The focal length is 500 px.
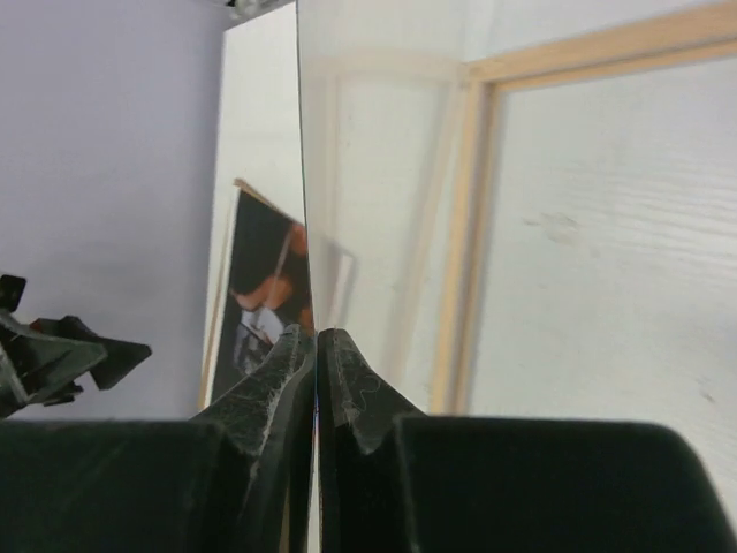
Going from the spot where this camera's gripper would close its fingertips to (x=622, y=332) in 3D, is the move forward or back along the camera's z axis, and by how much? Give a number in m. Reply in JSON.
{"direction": "forward", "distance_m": 0.145}

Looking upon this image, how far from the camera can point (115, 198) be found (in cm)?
71.6

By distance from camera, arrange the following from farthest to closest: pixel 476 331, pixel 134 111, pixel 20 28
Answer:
pixel 134 111, pixel 20 28, pixel 476 331

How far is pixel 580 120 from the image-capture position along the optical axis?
310 millimetres

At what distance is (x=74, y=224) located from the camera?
68.9cm

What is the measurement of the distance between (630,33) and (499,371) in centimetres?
21.9

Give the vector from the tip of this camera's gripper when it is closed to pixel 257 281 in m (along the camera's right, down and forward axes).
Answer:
(-0.133, -0.011, 0.509)

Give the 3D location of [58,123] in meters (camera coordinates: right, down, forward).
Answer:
(-0.427, -0.210, 0.648)

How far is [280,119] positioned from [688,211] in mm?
466

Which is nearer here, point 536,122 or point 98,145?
point 536,122

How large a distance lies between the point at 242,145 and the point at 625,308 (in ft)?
1.83

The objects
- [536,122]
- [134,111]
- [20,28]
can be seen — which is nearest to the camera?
[536,122]

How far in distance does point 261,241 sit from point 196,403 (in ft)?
1.31

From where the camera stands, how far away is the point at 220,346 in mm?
761

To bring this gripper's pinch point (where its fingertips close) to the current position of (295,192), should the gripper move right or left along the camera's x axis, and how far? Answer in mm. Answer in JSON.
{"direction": "left", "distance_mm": 70}

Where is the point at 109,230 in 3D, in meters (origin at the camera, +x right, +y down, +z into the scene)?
(-0.391, -0.069, 0.722)

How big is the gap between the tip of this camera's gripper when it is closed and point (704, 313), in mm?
215

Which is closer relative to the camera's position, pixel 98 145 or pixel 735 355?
pixel 735 355

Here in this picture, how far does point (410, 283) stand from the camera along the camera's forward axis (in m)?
0.43

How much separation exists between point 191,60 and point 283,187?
30.5 cm

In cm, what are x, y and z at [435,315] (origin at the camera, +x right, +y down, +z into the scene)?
(5.3, 3.1, 40.6)

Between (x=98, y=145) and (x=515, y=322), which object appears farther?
(x=98, y=145)

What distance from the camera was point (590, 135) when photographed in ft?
1.00

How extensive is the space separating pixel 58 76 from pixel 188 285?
0.36 metres

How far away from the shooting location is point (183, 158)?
2.504ft

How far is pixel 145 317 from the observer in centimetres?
78.8

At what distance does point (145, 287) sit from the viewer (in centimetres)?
77.6
